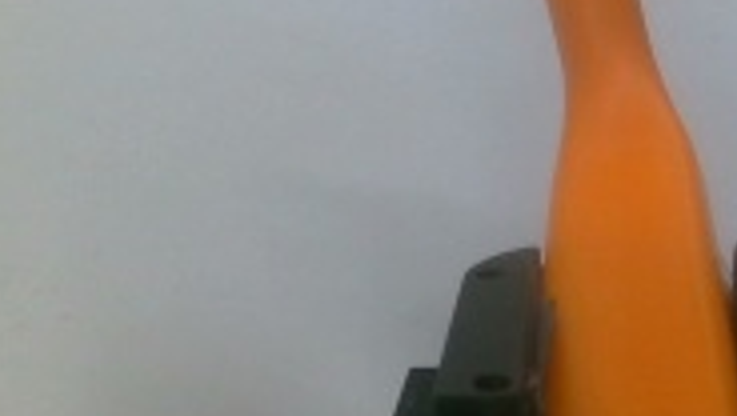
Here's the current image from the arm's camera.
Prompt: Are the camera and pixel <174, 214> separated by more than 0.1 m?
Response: Yep.

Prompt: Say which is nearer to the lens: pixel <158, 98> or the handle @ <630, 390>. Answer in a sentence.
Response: Looking at pixel <158, 98> and the handle @ <630, 390>, what sits nearer the lens is the handle @ <630, 390>.

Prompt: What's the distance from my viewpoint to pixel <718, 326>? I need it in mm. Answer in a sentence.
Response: From the viewpoint of this photo, pixel <718, 326> is 89 mm away.

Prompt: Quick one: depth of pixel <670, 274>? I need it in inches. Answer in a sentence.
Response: The range from the camera to pixel <670, 274> is 3.8 in.

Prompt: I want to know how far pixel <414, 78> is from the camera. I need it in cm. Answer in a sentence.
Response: Along the camera's viewing axis, pixel <414, 78> is 26.6 cm out.

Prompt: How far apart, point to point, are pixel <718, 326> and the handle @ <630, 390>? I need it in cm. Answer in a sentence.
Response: distance from pixel <718, 326> to the handle @ <630, 390> is roughly 1.4 cm

